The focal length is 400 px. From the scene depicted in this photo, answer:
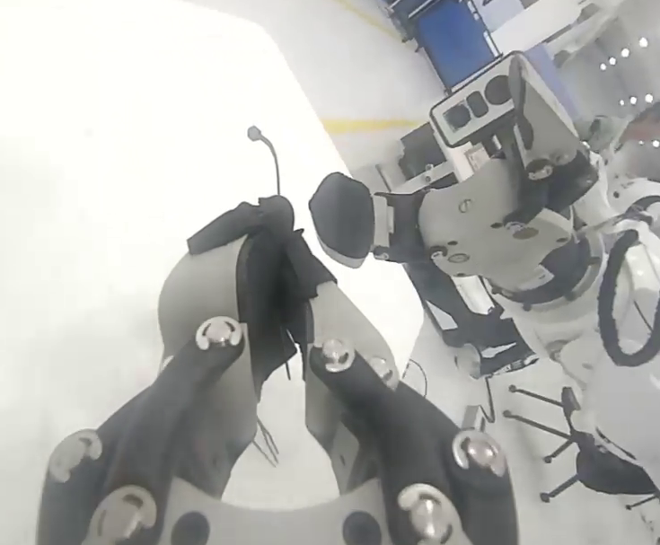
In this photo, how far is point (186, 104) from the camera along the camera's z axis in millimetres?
427

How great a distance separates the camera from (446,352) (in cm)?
267.8

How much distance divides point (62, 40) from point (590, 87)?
282.07 inches

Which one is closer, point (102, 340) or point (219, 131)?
point (102, 340)

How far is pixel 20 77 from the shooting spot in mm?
275

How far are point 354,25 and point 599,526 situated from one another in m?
4.632

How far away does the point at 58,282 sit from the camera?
9.80 inches

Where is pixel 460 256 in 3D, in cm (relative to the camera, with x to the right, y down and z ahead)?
(7.5, -1.1, 24.9)

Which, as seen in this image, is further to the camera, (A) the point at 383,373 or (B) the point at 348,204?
(B) the point at 348,204

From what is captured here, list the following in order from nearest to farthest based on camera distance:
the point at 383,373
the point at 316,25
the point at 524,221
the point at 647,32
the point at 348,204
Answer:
the point at 383,373 → the point at 524,221 → the point at 348,204 → the point at 316,25 → the point at 647,32

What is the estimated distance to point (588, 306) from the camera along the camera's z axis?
268 mm

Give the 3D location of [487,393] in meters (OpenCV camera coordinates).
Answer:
(1.014, 0.788, 2.871)

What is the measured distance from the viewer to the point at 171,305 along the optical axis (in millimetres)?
105

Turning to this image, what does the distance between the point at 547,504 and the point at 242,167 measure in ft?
10.614

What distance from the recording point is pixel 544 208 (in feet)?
0.713

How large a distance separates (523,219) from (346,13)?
4.279m

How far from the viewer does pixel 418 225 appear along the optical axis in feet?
0.831

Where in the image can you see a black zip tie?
(277,173)
